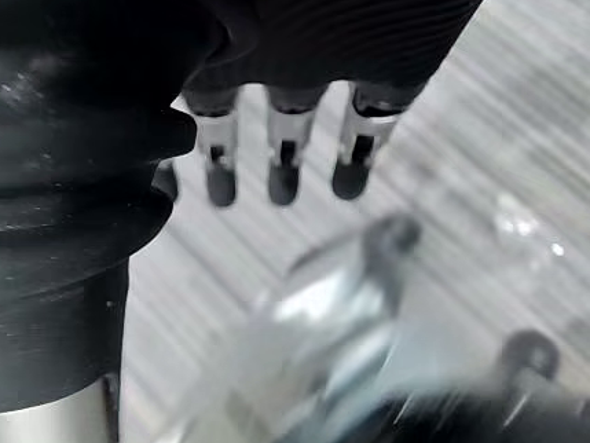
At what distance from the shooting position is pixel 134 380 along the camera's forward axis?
583mm

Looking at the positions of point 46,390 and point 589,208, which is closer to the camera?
point 46,390

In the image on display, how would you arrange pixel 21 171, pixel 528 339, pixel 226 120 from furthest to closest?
pixel 528 339
pixel 226 120
pixel 21 171

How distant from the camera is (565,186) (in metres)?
0.59

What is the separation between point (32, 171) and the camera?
5.1cm

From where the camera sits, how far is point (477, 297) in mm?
586

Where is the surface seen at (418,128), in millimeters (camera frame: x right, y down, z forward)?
(162, -123, 607)

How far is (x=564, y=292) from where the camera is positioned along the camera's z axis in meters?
0.58

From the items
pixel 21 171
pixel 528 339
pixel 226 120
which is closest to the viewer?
pixel 21 171

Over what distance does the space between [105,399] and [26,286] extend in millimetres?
36

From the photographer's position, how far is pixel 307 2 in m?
0.09

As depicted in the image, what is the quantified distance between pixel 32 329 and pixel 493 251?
60.8 cm

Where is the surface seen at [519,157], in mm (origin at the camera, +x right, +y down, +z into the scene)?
(284, -80, 600)

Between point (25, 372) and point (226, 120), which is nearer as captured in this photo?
point (25, 372)

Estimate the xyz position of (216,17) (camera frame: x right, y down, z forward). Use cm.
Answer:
(-1.2, -3.2, 6.6)

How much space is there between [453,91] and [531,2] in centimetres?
14.7

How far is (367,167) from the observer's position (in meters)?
0.18

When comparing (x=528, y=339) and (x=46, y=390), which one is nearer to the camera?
(x=46, y=390)

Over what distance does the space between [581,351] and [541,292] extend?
0.09 meters

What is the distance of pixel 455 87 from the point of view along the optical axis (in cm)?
60.9

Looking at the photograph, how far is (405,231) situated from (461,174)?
104mm

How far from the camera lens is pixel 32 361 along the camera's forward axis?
6.3 cm
